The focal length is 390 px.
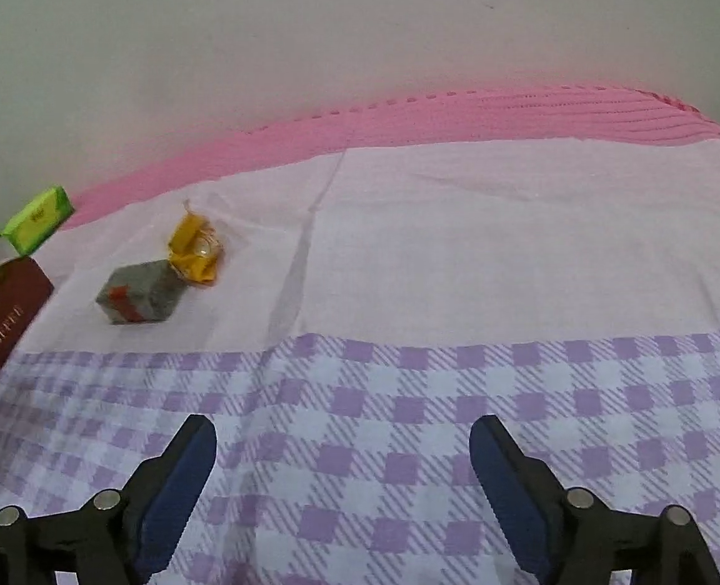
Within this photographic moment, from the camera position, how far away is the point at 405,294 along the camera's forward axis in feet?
0.669

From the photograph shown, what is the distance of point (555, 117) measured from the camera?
0.353 metres

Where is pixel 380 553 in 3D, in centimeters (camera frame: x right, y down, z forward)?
(0.8, 9.0, 11.1)

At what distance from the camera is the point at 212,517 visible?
13.2 centimetres

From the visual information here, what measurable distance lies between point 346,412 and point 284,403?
2.7 cm

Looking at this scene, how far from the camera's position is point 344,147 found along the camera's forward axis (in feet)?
1.246

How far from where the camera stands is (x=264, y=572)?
0.352 feet

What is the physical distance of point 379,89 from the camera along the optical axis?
0.460m

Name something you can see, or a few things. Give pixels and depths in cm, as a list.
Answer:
- green tissue box (37, 219): 45.9 cm

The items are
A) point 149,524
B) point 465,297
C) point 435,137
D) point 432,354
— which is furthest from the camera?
point 435,137

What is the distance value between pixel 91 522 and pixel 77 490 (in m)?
0.146

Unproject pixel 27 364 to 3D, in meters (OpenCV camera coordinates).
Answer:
(-0.286, 0.057, 0.237)

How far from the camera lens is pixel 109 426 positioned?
176 millimetres

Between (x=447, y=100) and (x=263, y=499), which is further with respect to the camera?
(x=447, y=100)

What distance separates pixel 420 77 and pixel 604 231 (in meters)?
0.342

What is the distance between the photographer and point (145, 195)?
446 mm

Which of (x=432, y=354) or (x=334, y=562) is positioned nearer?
(x=334, y=562)
